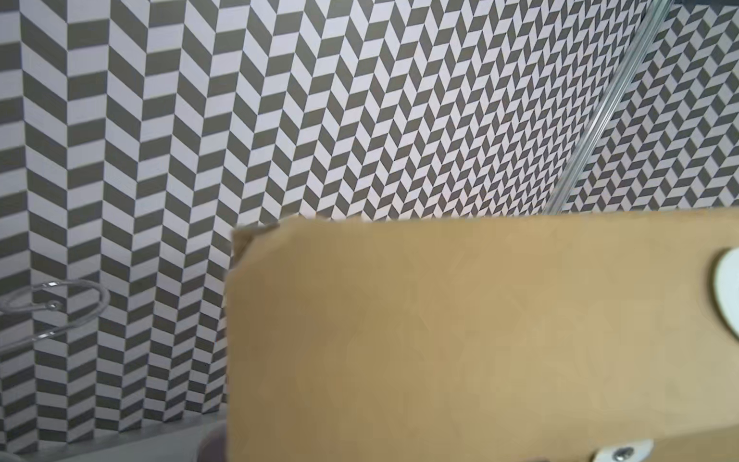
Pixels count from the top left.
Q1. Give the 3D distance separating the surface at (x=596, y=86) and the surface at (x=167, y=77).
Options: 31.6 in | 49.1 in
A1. 31.6 in

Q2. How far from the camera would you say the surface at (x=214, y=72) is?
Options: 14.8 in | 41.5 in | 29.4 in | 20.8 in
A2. 14.8 in

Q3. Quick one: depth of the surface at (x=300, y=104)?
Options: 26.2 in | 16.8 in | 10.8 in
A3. 16.8 in

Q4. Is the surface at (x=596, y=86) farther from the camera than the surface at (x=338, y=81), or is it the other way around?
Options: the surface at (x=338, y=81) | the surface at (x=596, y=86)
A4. the surface at (x=596, y=86)

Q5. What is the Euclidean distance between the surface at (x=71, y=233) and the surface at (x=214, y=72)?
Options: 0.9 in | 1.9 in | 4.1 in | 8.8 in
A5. 8.8 in

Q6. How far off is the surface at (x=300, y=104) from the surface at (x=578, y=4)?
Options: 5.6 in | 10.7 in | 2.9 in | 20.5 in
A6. 20.5 in

